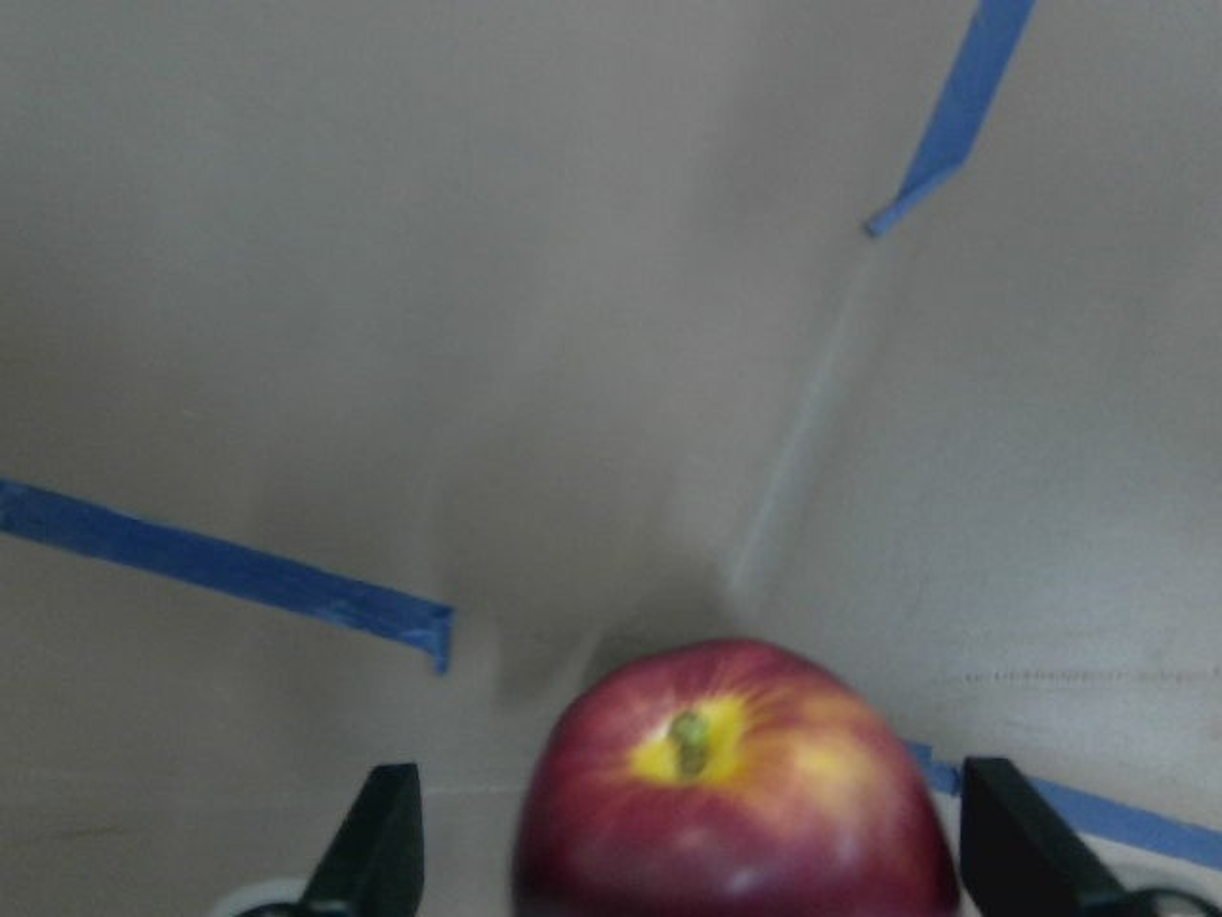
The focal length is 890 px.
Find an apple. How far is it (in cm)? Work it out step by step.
Pixel: (718, 782)
Edges: (533, 778), (921, 778)
Apparent size = 921 - 533 = 388 px
Physical size ≈ 6.3 cm
Distance from the camera = focal length × physical size / apparent size = 890 × 6.3 / 388 = 14.5 cm
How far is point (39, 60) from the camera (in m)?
0.128
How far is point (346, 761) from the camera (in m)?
0.164
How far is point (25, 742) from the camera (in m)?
0.154
